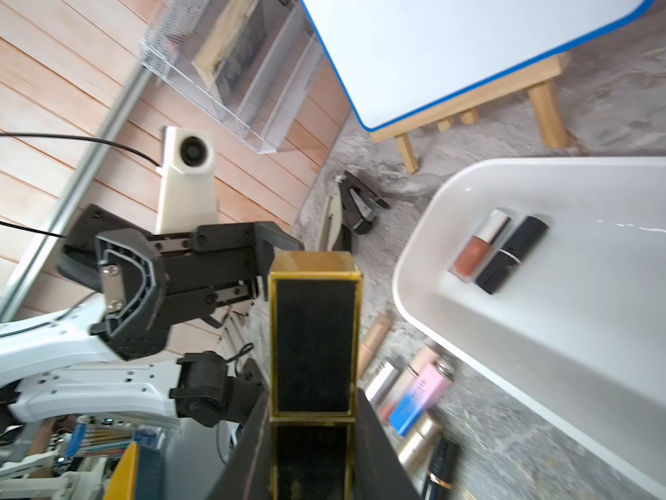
1. Which is closest to the camera between the surface at (493, 319) and the gold-black lipstick seen at (313, 346)? Reply in plain English.
Pretty sure it's the gold-black lipstick seen at (313, 346).
2. What's the spatial distance between the gold-black lipstick seen at (313, 346) and the surface at (493, 319), in cm? Reply in plain English.
Just about 25.6 cm.
3. Could you estimate how far the surface at (448, 30) is from the camera, in cm? Reply in plain English.
Roughly 28.5 cm.
